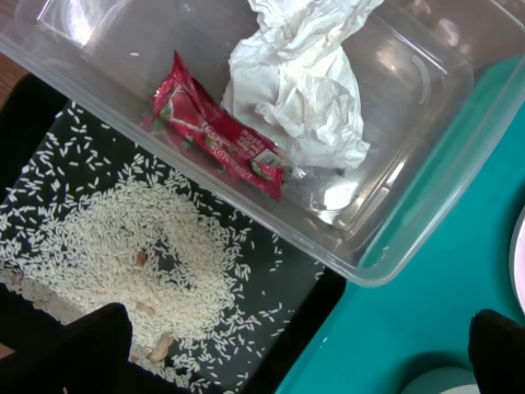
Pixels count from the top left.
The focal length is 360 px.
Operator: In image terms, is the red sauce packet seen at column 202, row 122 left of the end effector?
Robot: yes
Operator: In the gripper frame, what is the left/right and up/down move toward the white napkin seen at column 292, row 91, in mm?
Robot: left 7 mm, then up 29 mm
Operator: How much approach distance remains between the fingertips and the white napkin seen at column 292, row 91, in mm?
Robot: 189 mm
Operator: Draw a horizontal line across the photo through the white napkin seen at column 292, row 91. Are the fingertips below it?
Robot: yes
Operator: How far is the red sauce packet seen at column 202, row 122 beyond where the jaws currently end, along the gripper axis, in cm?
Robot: 17.1 cm
